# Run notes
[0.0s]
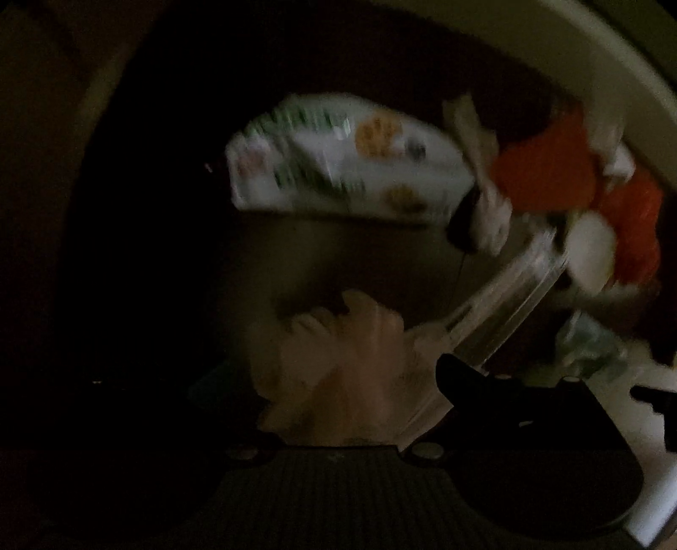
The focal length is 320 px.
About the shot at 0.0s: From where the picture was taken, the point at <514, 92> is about 24.8 cm away.
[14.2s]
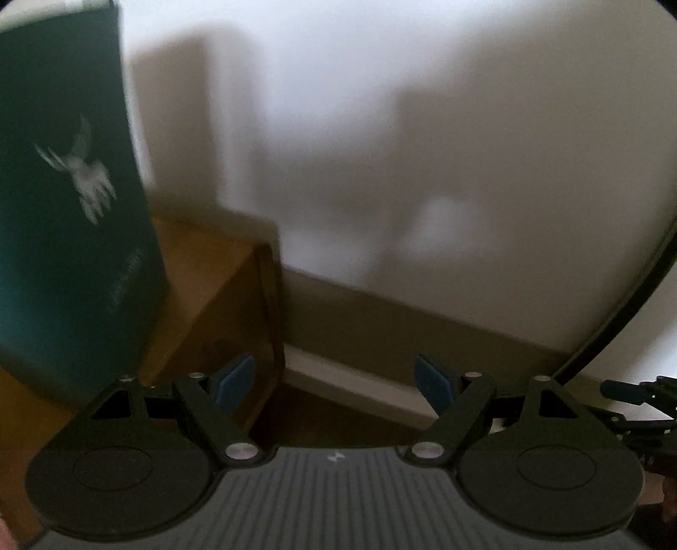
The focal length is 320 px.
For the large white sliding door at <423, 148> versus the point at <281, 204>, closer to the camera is the large white sliding door at <423, 148>.
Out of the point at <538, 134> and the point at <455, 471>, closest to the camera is the point at <455, 471>.
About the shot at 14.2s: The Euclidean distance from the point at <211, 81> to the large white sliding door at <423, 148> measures 28.9 cm.
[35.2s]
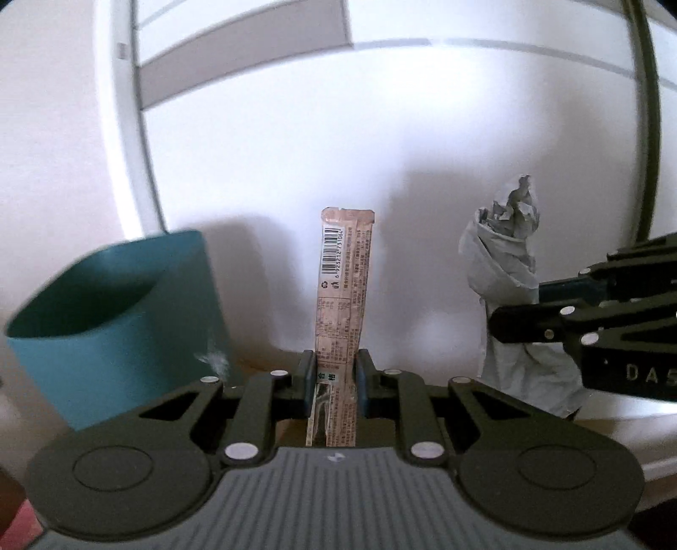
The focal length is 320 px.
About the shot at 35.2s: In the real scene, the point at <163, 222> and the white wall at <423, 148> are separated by 59.6 cm, point to point.
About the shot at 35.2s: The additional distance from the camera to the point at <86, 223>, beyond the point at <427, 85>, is 14.6 cm.
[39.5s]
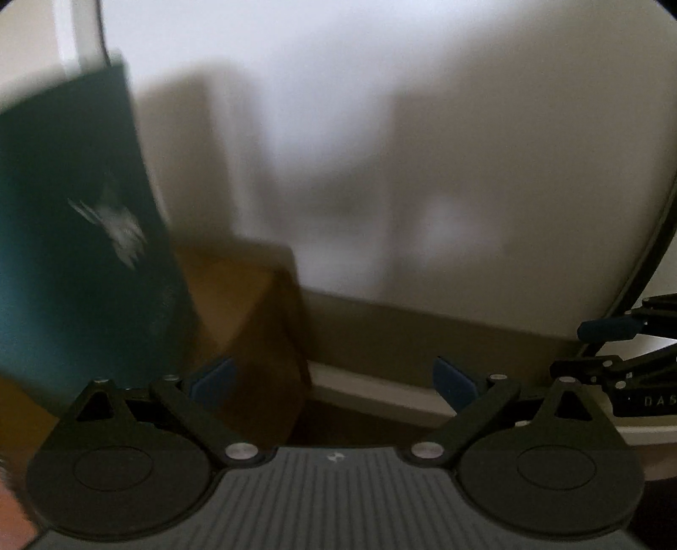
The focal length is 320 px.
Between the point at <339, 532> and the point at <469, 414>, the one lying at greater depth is the point at <469, 414>.
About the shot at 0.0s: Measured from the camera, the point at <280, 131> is 18.6 cm away.
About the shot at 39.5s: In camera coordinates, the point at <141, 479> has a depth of 4.3 cm.
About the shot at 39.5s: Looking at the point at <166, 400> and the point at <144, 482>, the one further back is the point at <166, 400>.
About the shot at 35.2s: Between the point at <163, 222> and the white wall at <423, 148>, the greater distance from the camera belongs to the point at <163, 222>.
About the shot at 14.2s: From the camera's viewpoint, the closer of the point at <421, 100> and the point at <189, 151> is the point at <421, 100>.
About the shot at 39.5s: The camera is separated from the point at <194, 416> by 7.2 cm.
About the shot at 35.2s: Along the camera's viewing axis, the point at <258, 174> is 56.2 cm out.
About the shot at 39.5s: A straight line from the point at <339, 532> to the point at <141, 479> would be 3.8 cm long.
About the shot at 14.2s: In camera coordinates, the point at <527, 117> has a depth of 27.7 cm.
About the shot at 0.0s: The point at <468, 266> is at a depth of 27.8 cm.
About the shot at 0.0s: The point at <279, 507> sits 4.8 cm from the camera.
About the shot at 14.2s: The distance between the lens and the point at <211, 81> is 33.7 cm.
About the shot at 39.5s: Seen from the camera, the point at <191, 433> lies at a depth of 6.6 cm.
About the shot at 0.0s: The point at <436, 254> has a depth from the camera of 27.5 cm.
